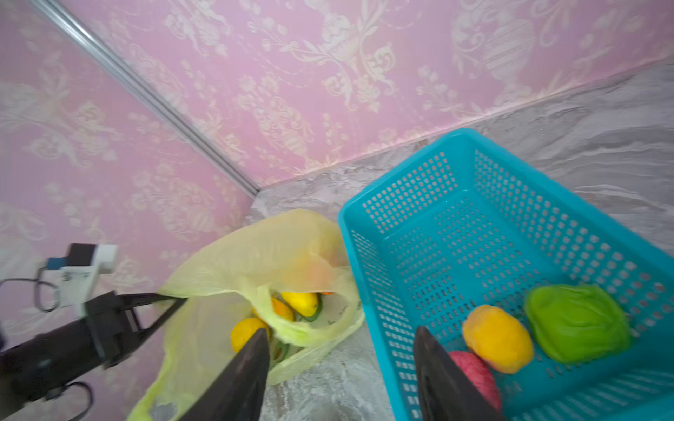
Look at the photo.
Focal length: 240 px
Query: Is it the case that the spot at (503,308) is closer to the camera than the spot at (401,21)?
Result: Yes.
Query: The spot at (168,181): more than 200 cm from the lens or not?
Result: No.
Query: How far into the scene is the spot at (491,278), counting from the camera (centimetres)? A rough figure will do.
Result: 34 cm.
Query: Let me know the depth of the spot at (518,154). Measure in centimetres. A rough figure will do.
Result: 43 cm.
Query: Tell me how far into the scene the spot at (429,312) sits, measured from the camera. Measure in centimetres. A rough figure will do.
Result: 35 cm.
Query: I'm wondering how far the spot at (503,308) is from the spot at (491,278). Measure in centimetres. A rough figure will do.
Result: 4 cm.
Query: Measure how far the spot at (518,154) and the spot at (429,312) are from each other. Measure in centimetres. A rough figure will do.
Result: 31 cm.
